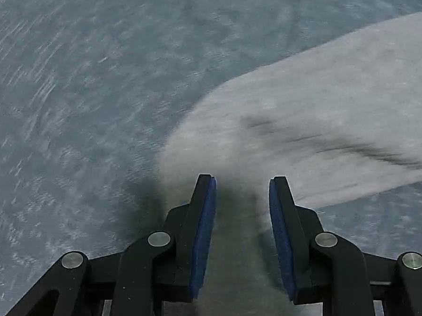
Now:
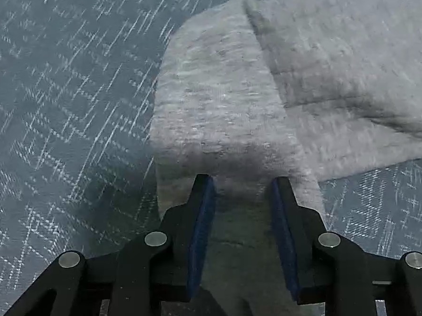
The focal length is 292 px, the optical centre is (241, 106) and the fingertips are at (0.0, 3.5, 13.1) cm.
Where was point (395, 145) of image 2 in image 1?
[391, 174]
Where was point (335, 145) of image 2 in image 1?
[341, 179]
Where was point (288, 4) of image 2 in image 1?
[304, 61]
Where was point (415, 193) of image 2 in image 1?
[408, 211]
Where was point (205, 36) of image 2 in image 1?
[232, 95]
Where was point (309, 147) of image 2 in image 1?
[318, 180]
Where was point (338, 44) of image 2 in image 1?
[345, 93]
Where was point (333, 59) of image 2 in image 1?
[340, 107]
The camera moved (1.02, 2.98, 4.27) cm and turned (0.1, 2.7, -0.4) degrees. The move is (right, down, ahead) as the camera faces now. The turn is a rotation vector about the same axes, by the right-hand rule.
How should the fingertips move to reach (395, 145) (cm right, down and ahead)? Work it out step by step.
Same point in image 1: (391, 174)
Lens distortion: too large to triangulate
Depth by eye ≈ 14.7 cm
Right of the camera ≈ 8.7 cm
Down from the camera ≈ 2.2 cm
From the fingertips = (right, down, depth) − fingertips = (8.7, 2.2, 14.7) − (0.0, 3.5, 13.1) = (8.7, -1.3, 1.6) cm
Between the fingers? no
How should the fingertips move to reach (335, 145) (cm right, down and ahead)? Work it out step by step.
Same point in image 1: (341, 179)
Lens distortion: too large to triangulate
Depth by eye ≈ 14.0 cm
Right of the camera ≈ 4.7 cm
Down from the camera ≈ 2.0 cm
From the fingertips = (right, down, depth) − fingertips = (4.7, 2.0, 14.0) − (0.0, 3.5, 13.1) = (4.7, -1.5, 0.9) cm
Between the fingers? maybe
